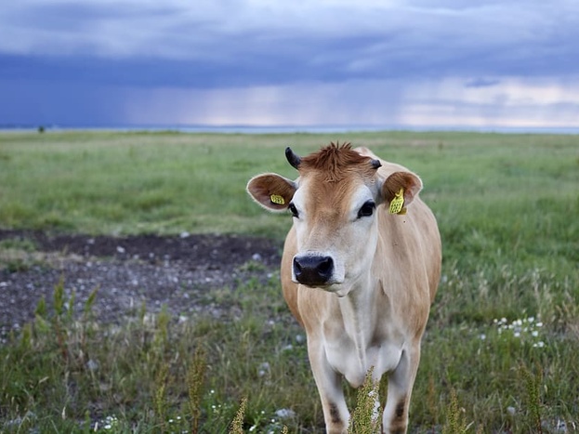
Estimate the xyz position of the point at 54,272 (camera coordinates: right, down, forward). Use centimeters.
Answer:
(-307, 73, 882)

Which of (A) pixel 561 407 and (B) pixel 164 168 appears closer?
(A) pixel 561 407

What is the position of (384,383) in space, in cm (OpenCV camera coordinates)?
(72, 127, 515)

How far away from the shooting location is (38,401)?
5.05m

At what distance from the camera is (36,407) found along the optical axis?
5108 millimetres

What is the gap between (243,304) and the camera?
24.5 ft

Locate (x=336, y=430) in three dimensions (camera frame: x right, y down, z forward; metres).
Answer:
(0.31, 1.41, 4.45)

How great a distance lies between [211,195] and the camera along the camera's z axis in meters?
14.9

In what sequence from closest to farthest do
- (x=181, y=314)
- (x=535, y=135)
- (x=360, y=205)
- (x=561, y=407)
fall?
(x=360, y=205), (x=561, y=407), (x=181, y=314), (x=535, y=135)

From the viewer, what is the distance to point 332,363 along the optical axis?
438cm

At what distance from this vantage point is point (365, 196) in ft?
12.7

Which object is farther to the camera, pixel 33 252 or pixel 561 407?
pixel 33 252

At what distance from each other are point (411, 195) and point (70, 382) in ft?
10.9

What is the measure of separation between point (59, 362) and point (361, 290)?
9.90 feet

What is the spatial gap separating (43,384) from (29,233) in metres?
6.47

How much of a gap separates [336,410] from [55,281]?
516 cm

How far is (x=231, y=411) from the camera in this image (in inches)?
198

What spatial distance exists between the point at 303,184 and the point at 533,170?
17.1m

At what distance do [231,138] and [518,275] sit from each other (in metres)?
46.7

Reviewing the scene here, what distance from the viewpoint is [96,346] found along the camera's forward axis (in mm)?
6103

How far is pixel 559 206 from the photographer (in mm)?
11465

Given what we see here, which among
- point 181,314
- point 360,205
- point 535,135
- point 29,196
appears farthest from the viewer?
point 535,135

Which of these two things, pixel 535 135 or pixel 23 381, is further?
pixel 535 135
